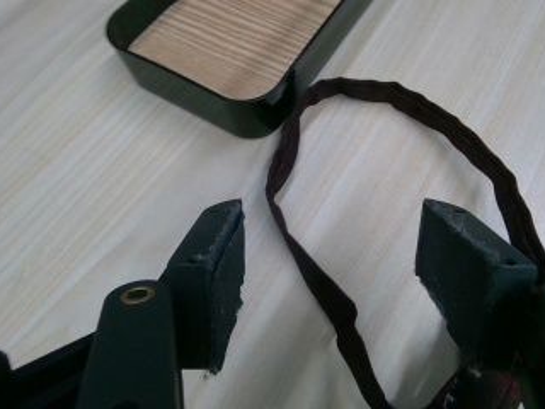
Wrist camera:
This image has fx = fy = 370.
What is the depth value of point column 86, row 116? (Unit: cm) About 21cm
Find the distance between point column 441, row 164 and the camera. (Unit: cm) About 18cm
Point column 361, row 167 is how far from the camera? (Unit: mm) About 180mm
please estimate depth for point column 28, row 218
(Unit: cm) About 18cm
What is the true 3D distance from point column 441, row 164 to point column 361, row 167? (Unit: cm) About 4cm
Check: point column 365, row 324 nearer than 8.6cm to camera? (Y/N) N
